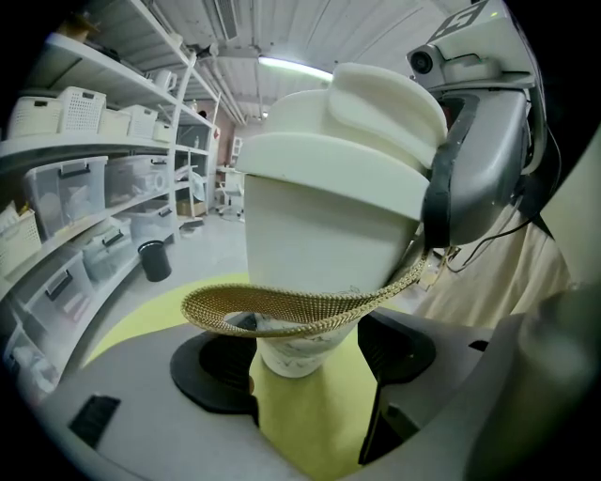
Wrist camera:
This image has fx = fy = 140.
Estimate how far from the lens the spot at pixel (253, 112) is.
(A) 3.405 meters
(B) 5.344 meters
A

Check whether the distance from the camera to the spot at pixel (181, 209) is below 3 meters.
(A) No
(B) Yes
B

